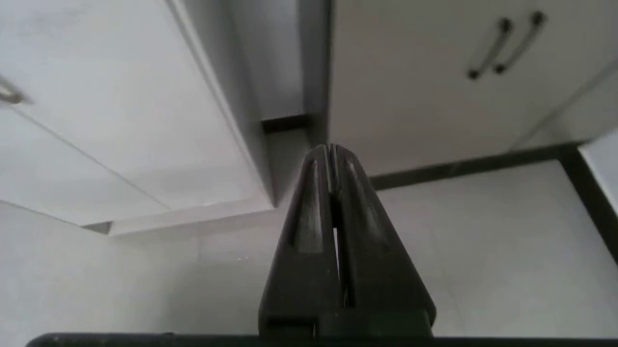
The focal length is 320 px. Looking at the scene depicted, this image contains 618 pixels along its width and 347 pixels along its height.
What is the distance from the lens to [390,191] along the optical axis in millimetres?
1149

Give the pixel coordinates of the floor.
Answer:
(463,252)
